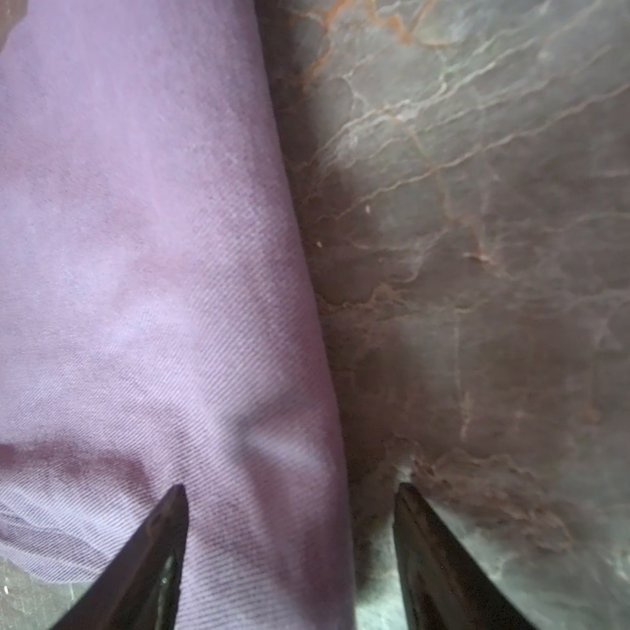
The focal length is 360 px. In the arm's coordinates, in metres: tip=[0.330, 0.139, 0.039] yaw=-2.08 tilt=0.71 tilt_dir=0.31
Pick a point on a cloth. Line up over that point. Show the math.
Cloth: at (62, 318)
Going straight down, the gripper lands at: (304, 488)
Gap right in the image: about -0.105 m
Gap up in the image: about 0.046 m
Image right, in the arm's axes = (cos(yaw), sin(yaw)) = (cos(-2.08), sin(-2.08)) = (-0.487, -0.873)
Image up, in the arm's axes = (-sin(yaw), cos(yaw)) = (0.873, -0.487)
Move = gap right * image right + gap up * image up = -0.105 * (-0.487, -0.873) + 0.046 * (0.873, -0.487) = (0.091, 0.069) m
New position = tip + move = (0.330, 0.139) + (0.091, 0.069) = (0.421, 0.208) m
Distance to move = sqrt(0.091^2 + 0.069^2) = 0.114 m
Lined up before the move (within 0.02 m)? 0.114 >= 0.02, so no
